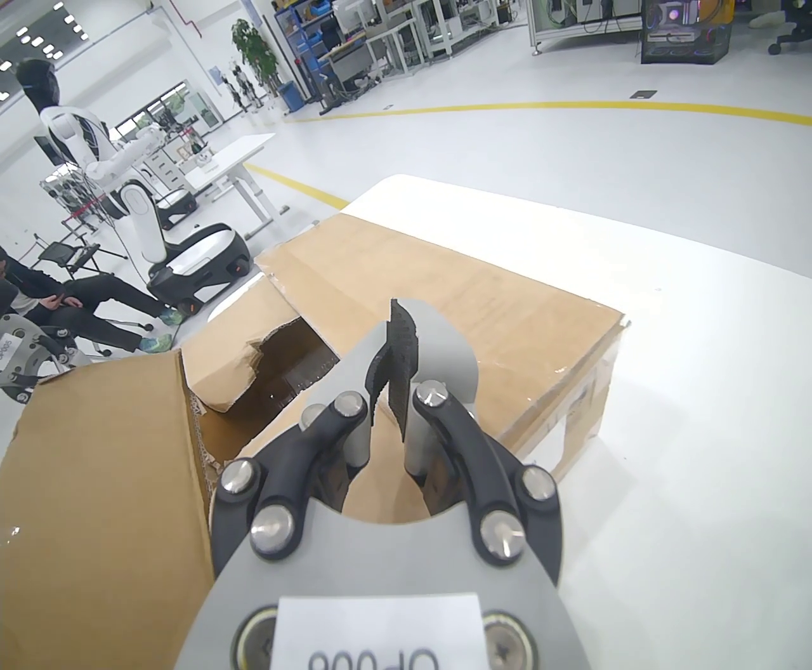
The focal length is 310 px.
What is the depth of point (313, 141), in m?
3.82
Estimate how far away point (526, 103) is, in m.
2.15
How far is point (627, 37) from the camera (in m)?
2.22
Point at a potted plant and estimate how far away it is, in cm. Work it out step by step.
Position in the image: (255, 52)
Edge pixels: (233, 24), (279, 85)
Span in pixels = √((279 − 233)² + (85 − 24)²) = 76 px
True span ≈ 117.4 cm
Distance = focal length × true span ÷ span in pixels = 310 × 117.4 ÷ 76 = 478.9 cm
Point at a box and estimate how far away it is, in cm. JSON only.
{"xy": [114, 459], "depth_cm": 19.8}
